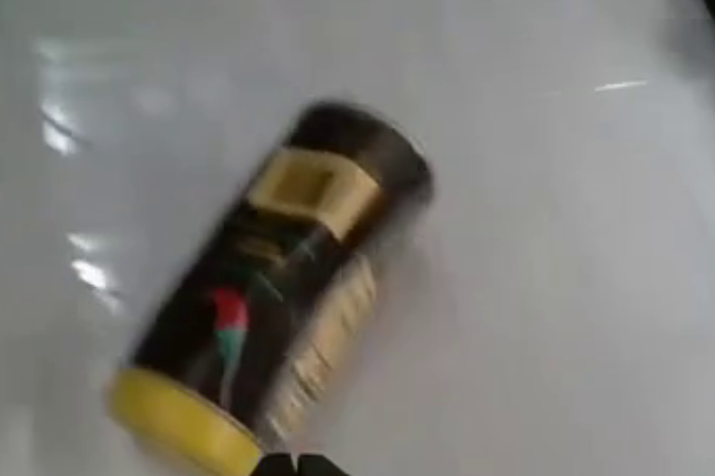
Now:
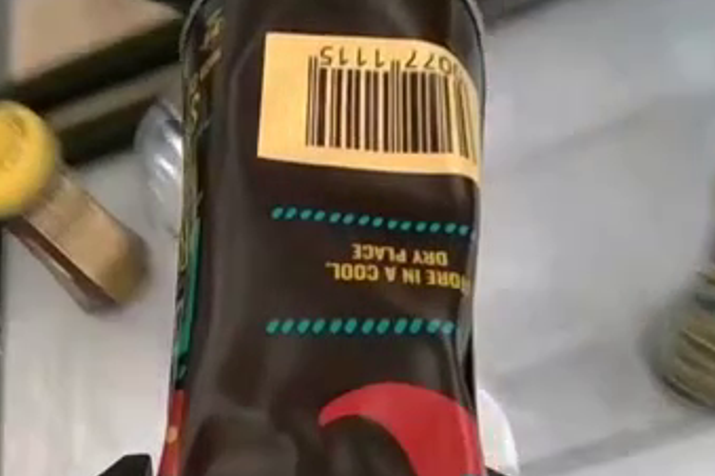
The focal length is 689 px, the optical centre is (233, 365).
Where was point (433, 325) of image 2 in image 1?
moved
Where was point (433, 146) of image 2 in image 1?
moved
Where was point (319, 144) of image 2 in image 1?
moved
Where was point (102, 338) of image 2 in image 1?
out of view
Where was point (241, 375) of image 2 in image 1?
moved
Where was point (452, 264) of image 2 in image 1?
moved
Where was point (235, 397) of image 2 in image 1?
moved
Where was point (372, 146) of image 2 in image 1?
moved
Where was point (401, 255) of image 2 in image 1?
moved
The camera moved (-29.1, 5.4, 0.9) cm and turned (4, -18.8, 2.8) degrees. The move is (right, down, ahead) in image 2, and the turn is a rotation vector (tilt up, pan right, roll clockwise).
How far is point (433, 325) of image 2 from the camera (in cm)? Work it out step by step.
Same point in image 1: it moved, so can't triangulate
Estimated depth: about 8.2 cm
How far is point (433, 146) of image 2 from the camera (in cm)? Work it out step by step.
Same point in image 1: it moved, so can't triangulate
Estimated depth: about 8.9 cm
